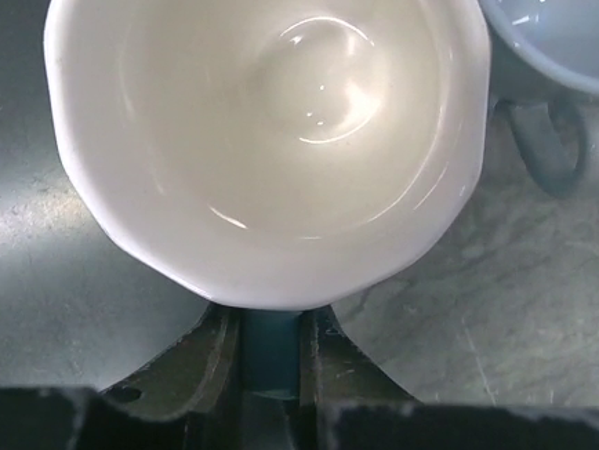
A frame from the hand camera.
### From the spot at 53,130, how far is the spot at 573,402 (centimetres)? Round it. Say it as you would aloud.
Twenty-five centimetres.

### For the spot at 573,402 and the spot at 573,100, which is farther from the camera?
The spot at 573,402.

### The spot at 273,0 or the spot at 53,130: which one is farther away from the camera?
The spot at 53,130.

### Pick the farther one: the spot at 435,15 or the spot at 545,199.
The spot at 545,199.

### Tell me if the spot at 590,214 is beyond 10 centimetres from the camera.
Yes.

